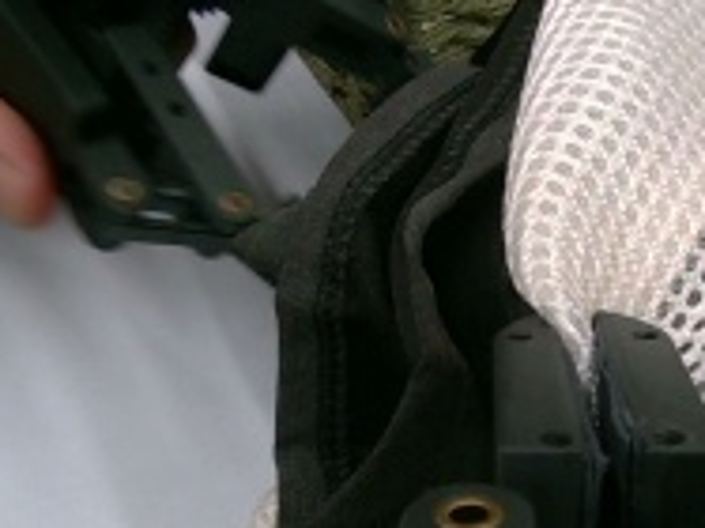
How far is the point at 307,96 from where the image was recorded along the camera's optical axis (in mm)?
328

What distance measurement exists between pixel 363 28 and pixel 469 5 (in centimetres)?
3.7

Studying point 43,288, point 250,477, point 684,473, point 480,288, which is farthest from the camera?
point 43,288

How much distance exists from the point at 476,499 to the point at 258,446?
0.176m

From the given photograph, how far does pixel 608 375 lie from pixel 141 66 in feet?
0.445

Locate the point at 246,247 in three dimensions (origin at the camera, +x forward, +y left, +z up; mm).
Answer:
(188, 22, 3)

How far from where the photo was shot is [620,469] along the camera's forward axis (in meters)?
0.075

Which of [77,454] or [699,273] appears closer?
[699,273]

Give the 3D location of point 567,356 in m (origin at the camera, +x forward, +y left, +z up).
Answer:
(0.094, -0.025, -0.011)

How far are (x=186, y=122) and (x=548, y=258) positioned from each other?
103 millimetres

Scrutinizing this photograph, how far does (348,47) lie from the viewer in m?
0.243

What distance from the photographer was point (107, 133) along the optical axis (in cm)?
19.7

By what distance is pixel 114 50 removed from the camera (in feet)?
0.615

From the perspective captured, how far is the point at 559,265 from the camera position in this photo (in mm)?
117

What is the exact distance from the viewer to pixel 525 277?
116mm

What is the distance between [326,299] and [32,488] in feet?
0.425

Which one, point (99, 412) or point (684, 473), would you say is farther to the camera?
point (99, 412)

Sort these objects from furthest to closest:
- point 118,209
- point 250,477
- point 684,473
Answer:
point 250,477 > point 118,209 > point 684,473

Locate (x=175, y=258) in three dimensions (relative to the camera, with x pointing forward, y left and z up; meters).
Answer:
(0.282, 0.055, 0.001)

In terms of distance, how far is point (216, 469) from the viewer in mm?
234

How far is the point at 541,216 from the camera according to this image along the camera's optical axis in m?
0.121

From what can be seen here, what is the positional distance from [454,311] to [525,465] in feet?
0.204

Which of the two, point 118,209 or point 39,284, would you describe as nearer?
point 118,209
